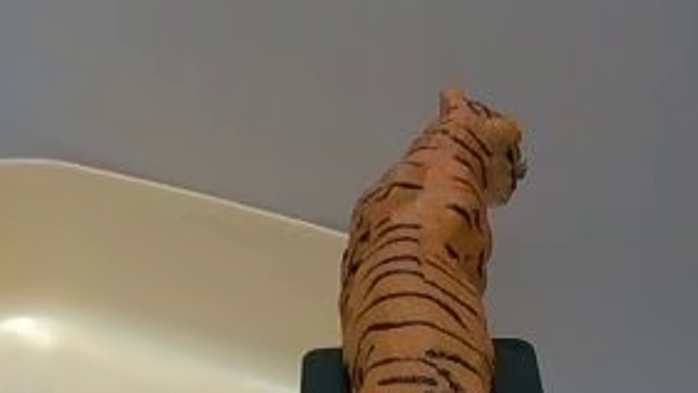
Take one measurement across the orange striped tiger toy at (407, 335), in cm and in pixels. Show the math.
Actual span ≈ 2.4 cm
Endpoints: (342, 331), (490, 340)
Apparent span = √((490 - 342)² + (340 - 331)²) = 148 px
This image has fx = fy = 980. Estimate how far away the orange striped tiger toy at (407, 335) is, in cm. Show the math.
Distance from the camera = focal length · actual span / apparent span = 980 · 2.4 / 148 = 15.9 cm
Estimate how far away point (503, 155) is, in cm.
18.6
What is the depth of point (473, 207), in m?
0.172
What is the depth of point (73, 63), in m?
0.424
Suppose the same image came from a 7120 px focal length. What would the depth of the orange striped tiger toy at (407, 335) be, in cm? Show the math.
Distance from the camera = focal length · actual span / apparent span = 7120 · 2.4 / 148 = 115.5 cm
